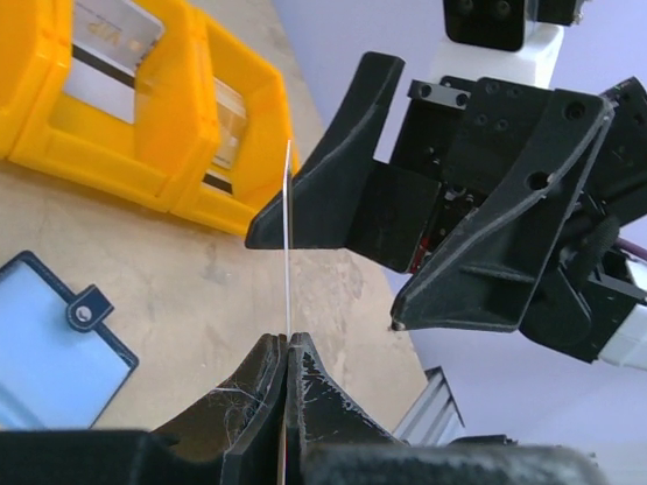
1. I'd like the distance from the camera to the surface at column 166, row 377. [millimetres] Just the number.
361
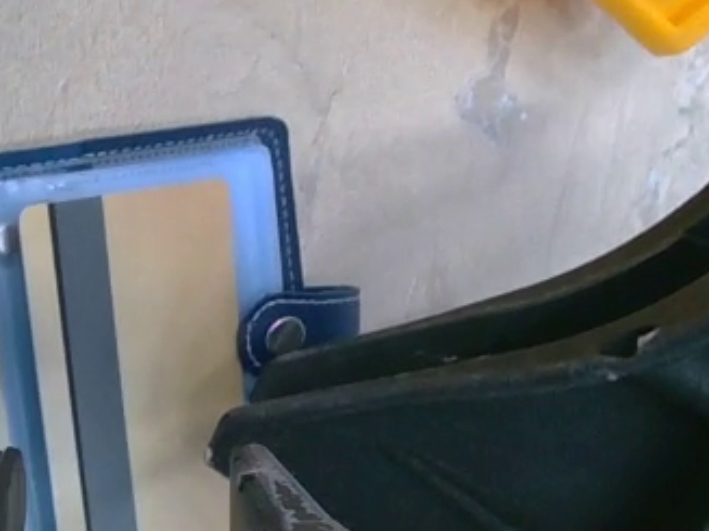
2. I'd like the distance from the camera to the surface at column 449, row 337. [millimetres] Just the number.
199
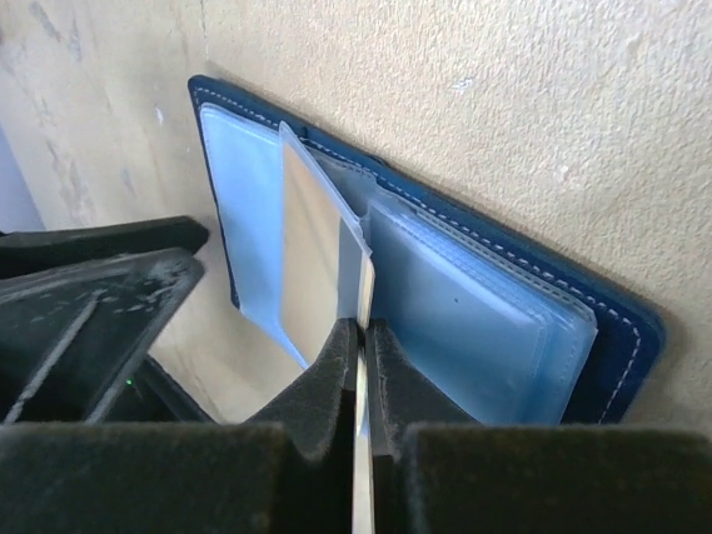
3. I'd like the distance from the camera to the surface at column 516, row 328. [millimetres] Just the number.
111
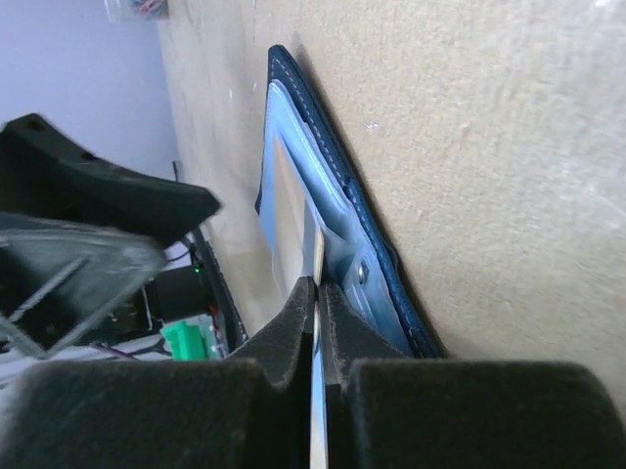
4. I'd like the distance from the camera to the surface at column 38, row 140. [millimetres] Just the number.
221
